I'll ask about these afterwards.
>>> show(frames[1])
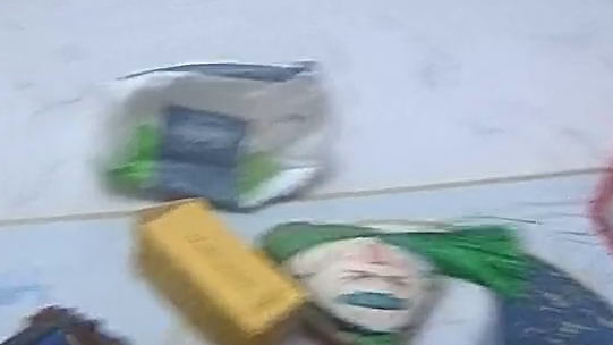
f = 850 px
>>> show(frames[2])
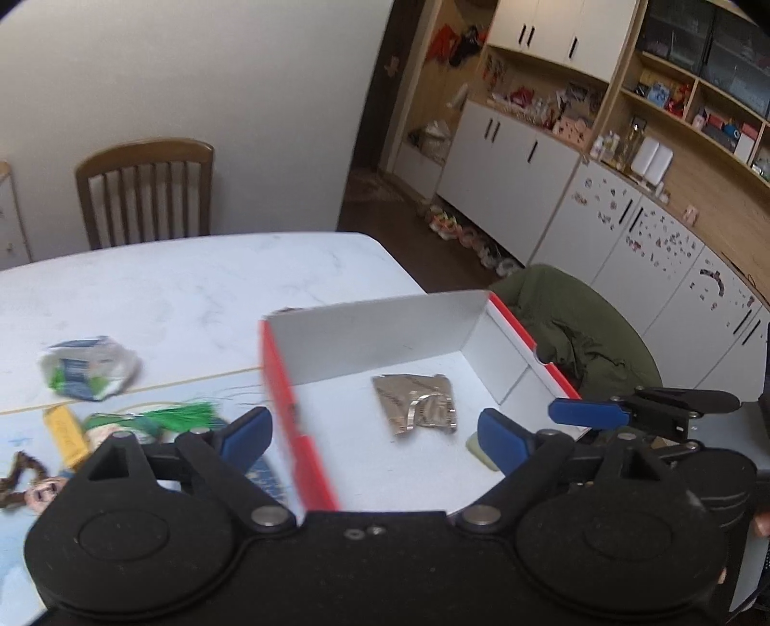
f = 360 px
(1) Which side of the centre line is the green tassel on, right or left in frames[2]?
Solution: Left.
